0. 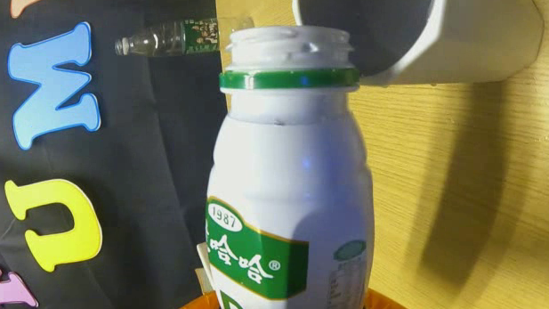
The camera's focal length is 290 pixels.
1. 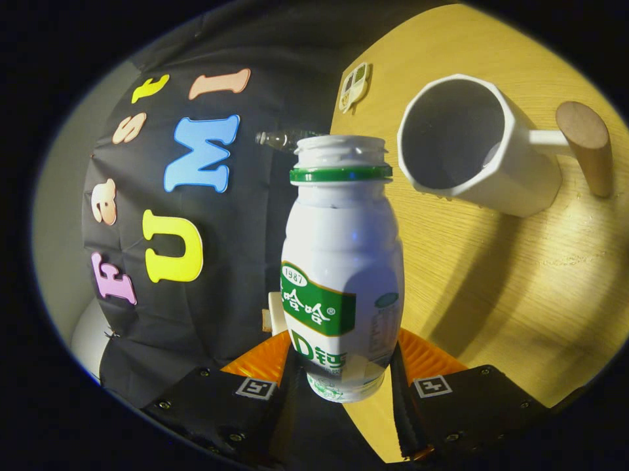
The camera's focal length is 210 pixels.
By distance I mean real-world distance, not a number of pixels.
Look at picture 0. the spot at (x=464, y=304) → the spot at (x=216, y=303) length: 16 centimetres
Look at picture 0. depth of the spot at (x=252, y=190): 7 centimetres
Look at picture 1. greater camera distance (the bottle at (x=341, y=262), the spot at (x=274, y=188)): The spot at (x=274, y=188)
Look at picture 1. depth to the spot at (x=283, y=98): 68 centimetres
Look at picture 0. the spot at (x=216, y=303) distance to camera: 12 centimetres
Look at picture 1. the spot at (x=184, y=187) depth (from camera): 68 centimetres
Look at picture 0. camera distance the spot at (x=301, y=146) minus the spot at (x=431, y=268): -10 centimetres
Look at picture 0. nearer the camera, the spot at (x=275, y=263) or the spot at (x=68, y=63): The spot at (x=275, y=263)
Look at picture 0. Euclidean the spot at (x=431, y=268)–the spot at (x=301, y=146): 17 centimetres
